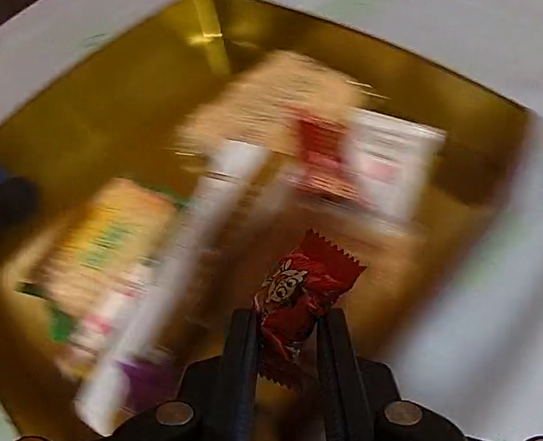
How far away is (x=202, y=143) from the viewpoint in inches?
10.86

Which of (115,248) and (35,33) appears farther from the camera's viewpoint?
(35,33)

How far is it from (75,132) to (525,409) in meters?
0.33

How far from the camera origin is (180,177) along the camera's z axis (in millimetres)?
293

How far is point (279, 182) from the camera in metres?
0.25

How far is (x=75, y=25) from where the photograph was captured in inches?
17.50

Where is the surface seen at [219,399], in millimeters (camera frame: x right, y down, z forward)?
(-10, 34, 85)

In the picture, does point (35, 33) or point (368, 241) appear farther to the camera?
point (35, 33)

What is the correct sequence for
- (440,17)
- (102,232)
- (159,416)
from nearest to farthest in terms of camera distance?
(159,416) < (102,232) < (440,17)

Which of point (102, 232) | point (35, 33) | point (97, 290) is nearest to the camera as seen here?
point (97, 290)

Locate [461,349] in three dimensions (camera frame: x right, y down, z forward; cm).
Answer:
(8.9, 6.2, 20.7)

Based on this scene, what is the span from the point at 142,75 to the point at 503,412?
0.33 meters

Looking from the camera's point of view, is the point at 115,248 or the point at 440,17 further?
the point at 440,17

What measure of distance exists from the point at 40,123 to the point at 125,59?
0.256 ft

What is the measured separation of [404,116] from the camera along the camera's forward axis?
0.28 m

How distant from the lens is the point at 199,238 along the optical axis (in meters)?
0.23

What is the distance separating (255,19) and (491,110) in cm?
18.1

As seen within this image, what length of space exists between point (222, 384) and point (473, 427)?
0.487ft

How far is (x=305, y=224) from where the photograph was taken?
0.753ft

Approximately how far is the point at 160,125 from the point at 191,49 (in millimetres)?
83

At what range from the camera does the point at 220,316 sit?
21.3cm

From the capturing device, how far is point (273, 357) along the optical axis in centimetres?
11.9

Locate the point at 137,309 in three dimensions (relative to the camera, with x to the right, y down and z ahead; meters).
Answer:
(-0.065, 0.044, 0.221)
